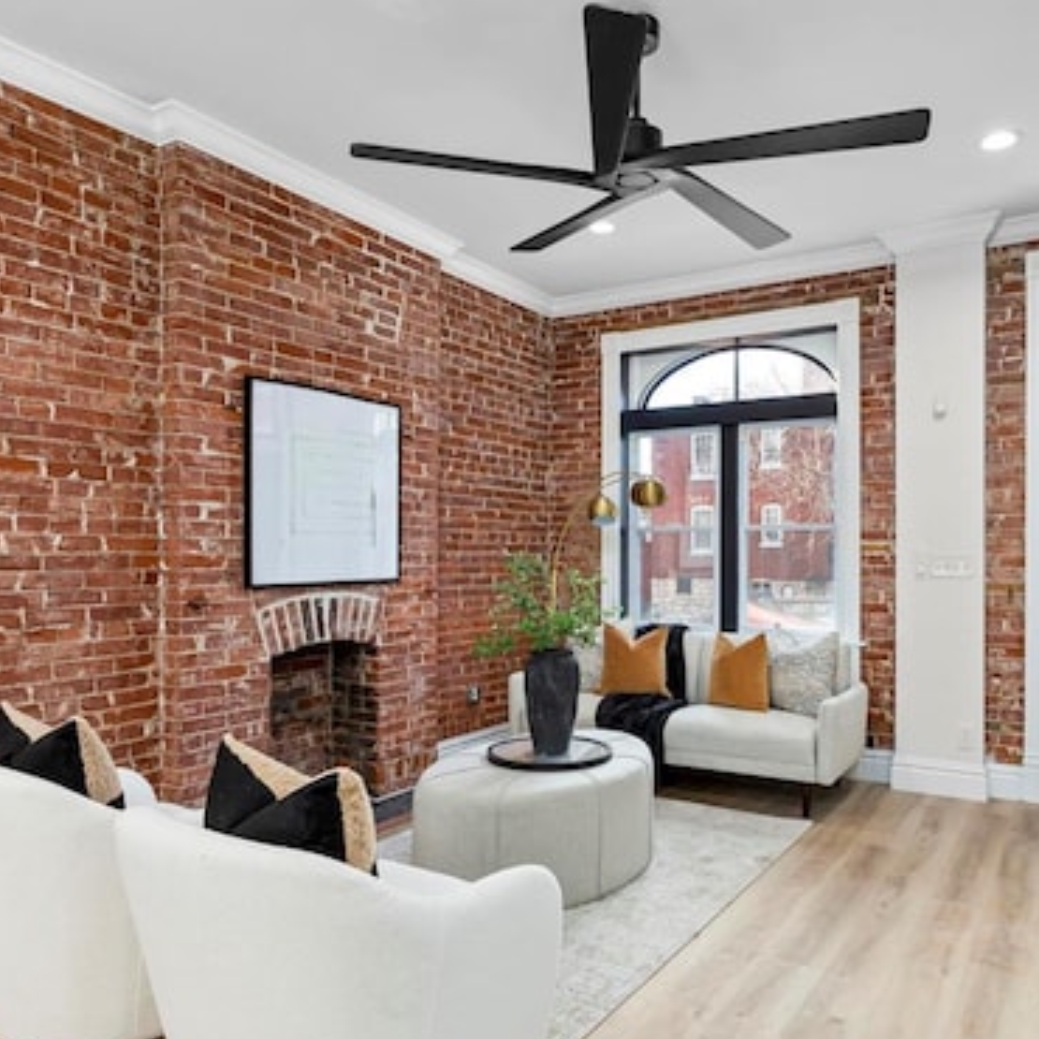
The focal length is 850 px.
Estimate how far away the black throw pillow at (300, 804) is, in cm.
174.1
